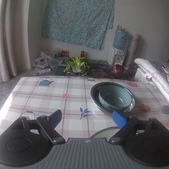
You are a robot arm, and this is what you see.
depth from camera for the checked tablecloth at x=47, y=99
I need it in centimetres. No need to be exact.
33 centimetres
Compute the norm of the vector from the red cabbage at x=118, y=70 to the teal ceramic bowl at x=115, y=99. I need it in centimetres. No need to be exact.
31 centimetres
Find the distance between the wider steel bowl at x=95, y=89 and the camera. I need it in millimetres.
334 millimetres
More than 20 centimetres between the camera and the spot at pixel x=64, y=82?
yep
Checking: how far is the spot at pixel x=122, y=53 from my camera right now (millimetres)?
1706 millimetres
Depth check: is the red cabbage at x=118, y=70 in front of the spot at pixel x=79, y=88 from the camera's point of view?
nope
